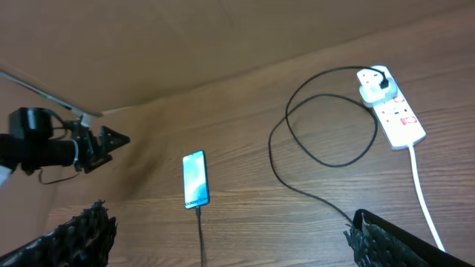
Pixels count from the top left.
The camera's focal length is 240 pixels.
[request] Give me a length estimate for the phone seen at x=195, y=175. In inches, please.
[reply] approximately 6.2 inches
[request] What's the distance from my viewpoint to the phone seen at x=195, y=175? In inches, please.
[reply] approximately 27.3 inches
